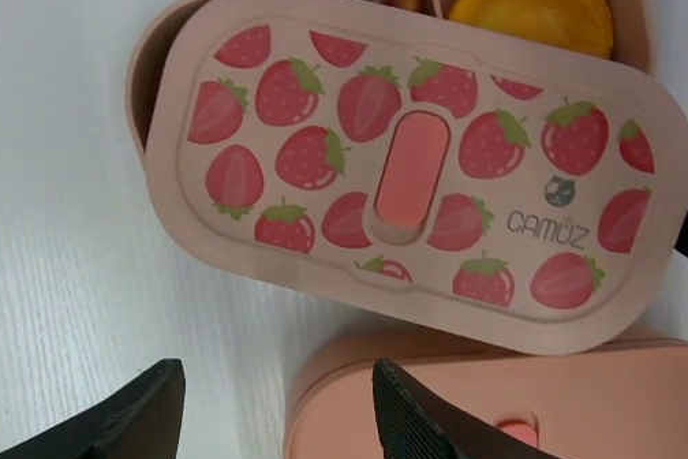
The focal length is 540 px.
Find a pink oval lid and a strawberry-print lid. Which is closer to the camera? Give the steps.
Pink oval lid: pixel (635, 432), depth ~ 21.2 cm
Strawberry-print lid: pixel (462, 179), depth ~ 18.5 cm
Depths: 18.5 < 21.2
Closer: strawberry-print lid
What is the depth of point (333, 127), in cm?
18.4
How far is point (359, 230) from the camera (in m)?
0.189
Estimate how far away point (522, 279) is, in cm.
18.9
